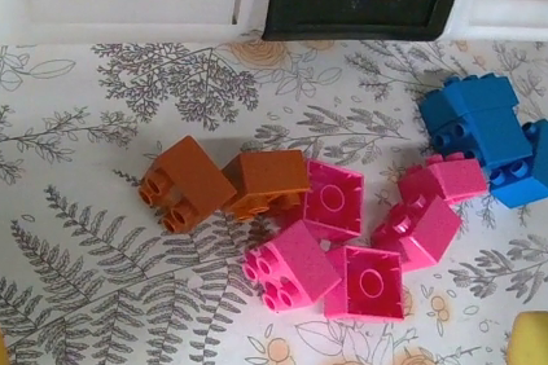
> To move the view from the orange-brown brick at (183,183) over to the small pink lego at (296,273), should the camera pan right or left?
right
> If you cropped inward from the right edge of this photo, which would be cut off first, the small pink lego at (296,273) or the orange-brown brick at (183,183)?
the small pink lego
